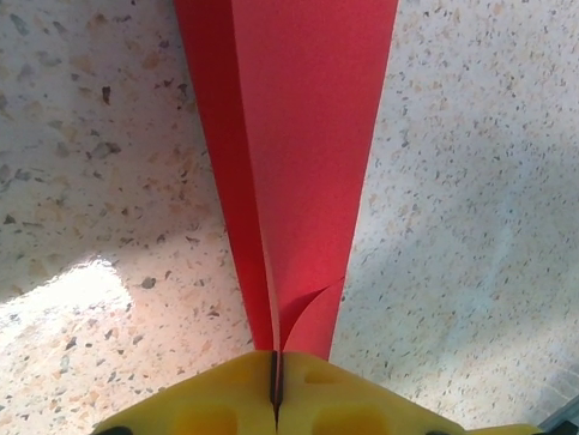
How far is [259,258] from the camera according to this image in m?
0.128

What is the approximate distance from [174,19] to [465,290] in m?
0.187

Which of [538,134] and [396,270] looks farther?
[538,134]

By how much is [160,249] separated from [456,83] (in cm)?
12.2

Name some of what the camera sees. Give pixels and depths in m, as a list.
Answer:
- folded red paper [296, 98]: 0.124 m

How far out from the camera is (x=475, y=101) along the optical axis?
18.2 cm

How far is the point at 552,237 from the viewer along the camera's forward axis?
27.4 centimetres

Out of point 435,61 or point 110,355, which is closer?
point 110,355

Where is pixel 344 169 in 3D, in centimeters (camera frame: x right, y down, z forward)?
(1.7, -1.5, 14.6)

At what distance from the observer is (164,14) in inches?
3.91

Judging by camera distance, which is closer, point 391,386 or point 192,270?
point 192,270

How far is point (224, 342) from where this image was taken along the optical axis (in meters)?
0.142

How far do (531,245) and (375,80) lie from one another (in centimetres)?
16.7

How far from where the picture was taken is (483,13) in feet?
0.549

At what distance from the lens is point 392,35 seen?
0.469 ft

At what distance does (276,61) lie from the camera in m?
0.117

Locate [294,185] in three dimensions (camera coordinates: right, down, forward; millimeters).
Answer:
(1, -9, 133)
